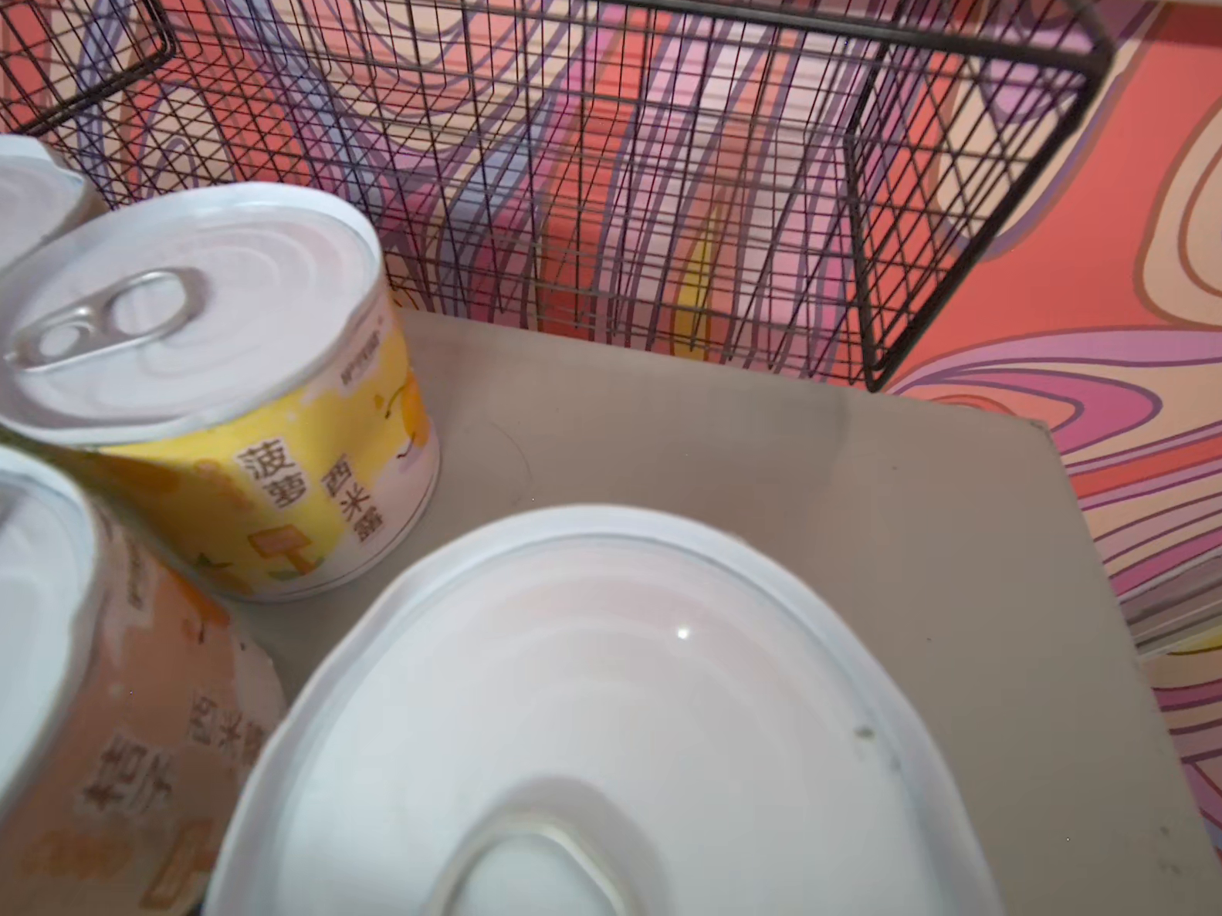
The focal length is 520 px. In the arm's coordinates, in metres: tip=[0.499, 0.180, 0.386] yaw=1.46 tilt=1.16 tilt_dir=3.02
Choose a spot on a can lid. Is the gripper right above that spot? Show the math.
Can lid: pixel (659, 747)
Spot straight below the gripper: (567, 771)
Error right in the picture ≈ 0.009 m
Error up in the picture ≈ -0.009 m (as if seen from straight overhead; perspective puts the point's pixel above the landing spot)
Picture right, in the arm's axes = (cos(yaw), sin(yaw)) = (cos(1.46), sin(1.46)) = (0.111, 0.994)
Picture up, in the arm's axes = (-sin(yaw), cos(yaw)) = (-0.994, 0.111)
Move = error right × picture right + error up × picture up = 0.009 × (0.111, 0.994) + (-0.009) × (-0.994, 0.111) = (0.010, 0.008) m
New position = tip + move = (0.499, 0.180) + (0.010, 0.008) = (0.509, 0.188) m
Distance to move = √(0.010² + 0.008²) = 0.013 m
Lined up (within 0.02 m)? 0.013 < 0.02, so yes
